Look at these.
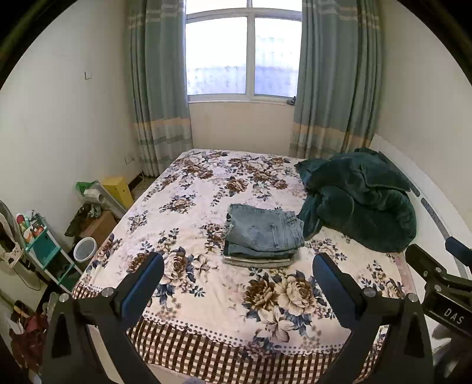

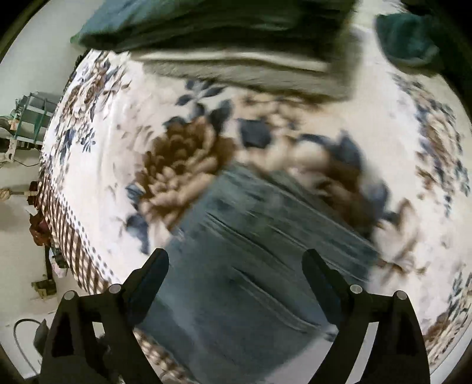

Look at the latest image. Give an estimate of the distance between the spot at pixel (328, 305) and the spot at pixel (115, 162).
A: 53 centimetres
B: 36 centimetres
B

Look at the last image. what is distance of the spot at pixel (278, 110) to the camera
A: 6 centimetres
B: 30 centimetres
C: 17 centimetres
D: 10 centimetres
C

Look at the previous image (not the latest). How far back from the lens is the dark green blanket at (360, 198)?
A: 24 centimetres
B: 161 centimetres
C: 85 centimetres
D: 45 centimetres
C

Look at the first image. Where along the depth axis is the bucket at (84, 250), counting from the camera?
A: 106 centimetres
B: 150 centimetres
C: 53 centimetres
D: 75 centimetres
A

